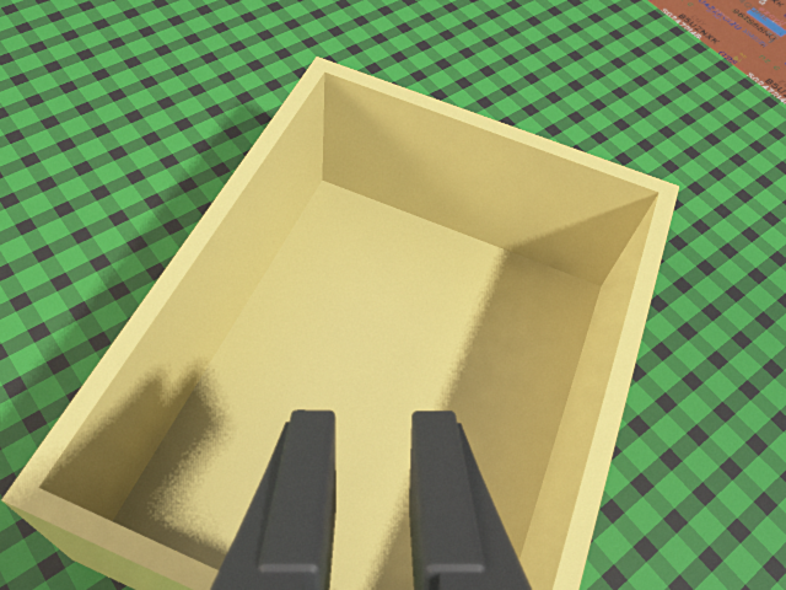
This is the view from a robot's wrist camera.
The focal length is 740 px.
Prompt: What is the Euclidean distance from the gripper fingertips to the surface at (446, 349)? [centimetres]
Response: 11.1 centimeters.

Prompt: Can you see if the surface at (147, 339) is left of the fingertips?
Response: Yes.

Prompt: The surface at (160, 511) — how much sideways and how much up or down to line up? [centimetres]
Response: 5.5 centimeters left; 5.6 centimeters down.

